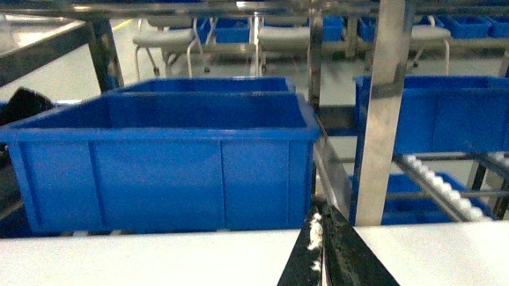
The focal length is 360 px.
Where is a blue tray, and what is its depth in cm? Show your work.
Position in the image: (243, 84)
Endpoints: (133, 84), (294, 84)
Apparent span = 294 - 133 = 161 px
Actual span ≈ 48.0 cm
Distance from the camera = focal length · actual span / apparent span = 360 · 48.0 / 161 = 107.3 cm
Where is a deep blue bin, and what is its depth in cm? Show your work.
Position in the image: (167, 162)
Endpoints: (13, 163), (311, 160)
Apparent span = √((311 - 13)² + (163 - 160)²) = 298 px
Actual span ≈ 44.1 cm
Distance from the camera = focal length · actual span / apparent span = 360 · 44.1 / 298 = 53.3 cm
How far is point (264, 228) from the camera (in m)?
0.563
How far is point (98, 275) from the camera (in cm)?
42.4
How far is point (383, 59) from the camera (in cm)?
39.3
